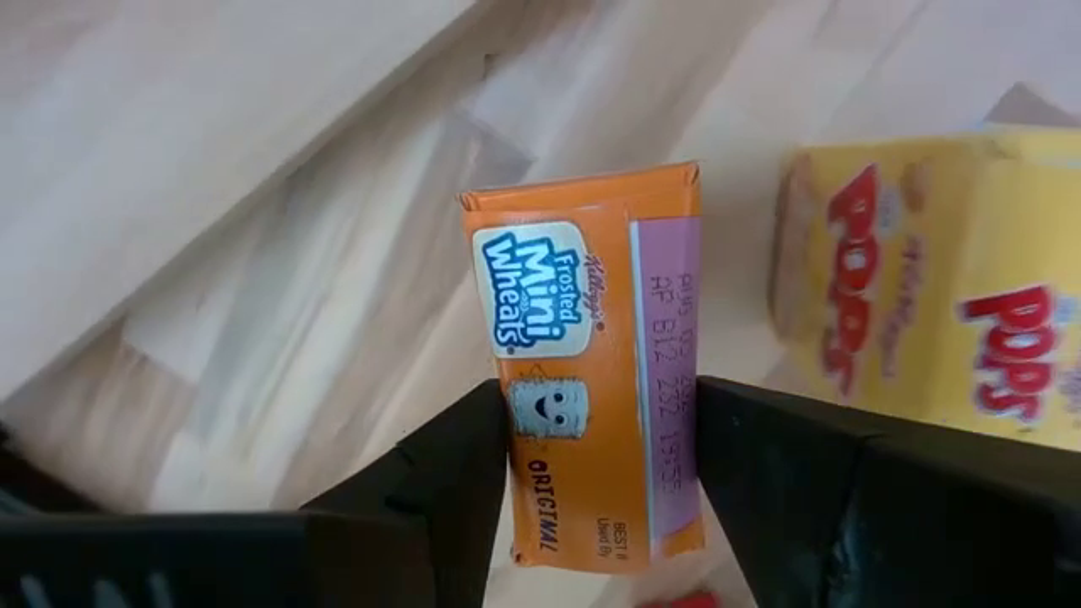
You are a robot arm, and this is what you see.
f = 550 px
For a narrow frame that holds only half the photo, right or left, which half should go in so the part of the yellow carton @ 924,289 is included?
Right.

If the image were mistakenly rotated a full 360 degrees, which side of centre would the yellow carton @ 924,289 land on, right or left?
Right.

